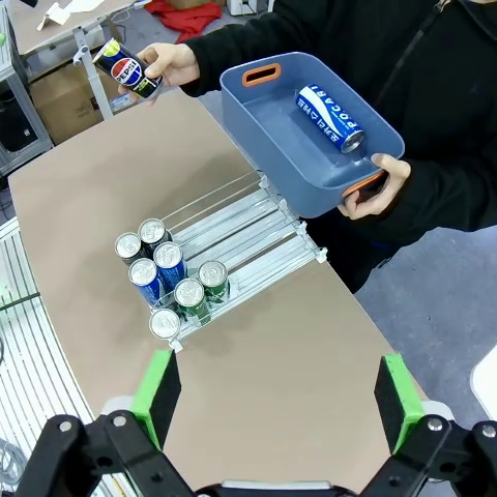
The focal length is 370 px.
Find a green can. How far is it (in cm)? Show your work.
Location: (213, 274)
Opposite edges: (201, 282), (228, 282)
Apparent span = 228 - 201 = 27 px
Real span ≈ 4.7 cm
Depth = focal length * real span / apparent span = 370 * 4.7 / 27 = 64.4 cm
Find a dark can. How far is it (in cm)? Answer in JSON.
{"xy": [114, 59], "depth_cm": 48.9}
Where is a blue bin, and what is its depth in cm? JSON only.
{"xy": [266, 109], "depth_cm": 64.4}
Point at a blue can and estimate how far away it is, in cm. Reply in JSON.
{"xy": [315, 103], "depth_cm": 59.8}
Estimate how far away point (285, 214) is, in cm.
85.0
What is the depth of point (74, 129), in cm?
191.1
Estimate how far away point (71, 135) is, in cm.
193.3
